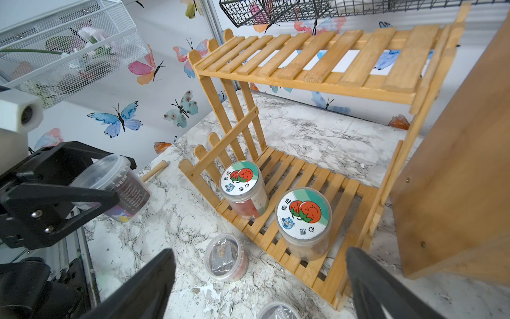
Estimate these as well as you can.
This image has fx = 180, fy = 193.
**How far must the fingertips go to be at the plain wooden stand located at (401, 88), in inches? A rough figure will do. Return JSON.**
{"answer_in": 6}

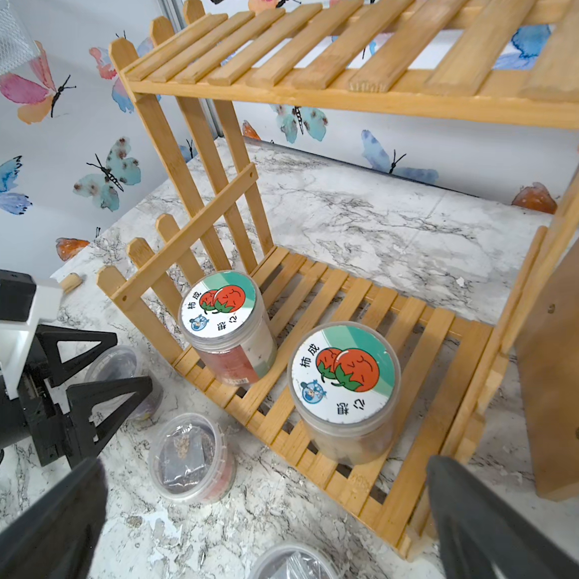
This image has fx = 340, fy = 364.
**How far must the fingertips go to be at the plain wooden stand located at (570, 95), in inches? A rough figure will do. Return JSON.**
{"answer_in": 6}

